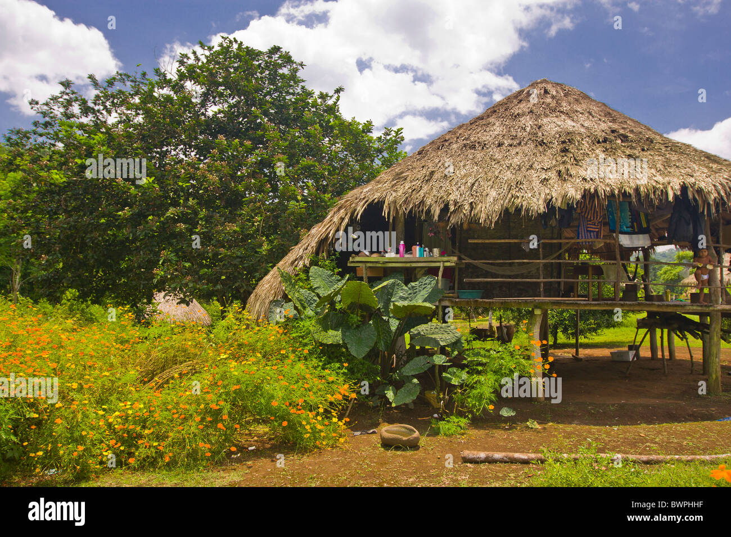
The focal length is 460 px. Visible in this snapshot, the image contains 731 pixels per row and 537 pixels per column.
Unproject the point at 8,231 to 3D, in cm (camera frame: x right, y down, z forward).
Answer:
(-970, -102, 1239)

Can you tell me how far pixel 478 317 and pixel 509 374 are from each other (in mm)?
17071

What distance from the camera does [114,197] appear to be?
41.7 ft

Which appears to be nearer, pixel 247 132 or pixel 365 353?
pixel 365 353

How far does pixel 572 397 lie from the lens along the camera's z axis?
8.27 metres

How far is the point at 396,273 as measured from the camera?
8211mm

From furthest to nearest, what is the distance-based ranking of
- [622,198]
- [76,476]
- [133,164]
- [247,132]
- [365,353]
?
[247,132] → [133,164] → [622,198] → [365,353] → [76,476]

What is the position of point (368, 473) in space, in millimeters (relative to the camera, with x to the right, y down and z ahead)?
(33, 2226, 4934)

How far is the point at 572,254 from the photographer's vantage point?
11.9 m

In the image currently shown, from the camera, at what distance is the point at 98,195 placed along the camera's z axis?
12.5 m

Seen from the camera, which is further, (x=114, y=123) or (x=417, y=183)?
(x=114, y=123)

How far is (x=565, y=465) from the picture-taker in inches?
179

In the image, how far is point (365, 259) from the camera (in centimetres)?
820

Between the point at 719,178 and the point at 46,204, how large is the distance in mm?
15450

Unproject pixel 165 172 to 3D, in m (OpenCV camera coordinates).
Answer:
(-5.71, -2.76, 13.02)

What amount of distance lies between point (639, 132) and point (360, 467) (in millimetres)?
8452

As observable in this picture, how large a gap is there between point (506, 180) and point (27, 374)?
752 centimetres

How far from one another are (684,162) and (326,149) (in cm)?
1070

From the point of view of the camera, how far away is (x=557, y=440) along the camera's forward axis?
6.00m

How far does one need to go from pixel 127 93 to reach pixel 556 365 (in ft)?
49.4

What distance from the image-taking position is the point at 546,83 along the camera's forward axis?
10.6 m

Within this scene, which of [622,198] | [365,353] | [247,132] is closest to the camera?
[365,353]

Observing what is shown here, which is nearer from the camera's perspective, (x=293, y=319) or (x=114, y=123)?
(x=293, y=319)
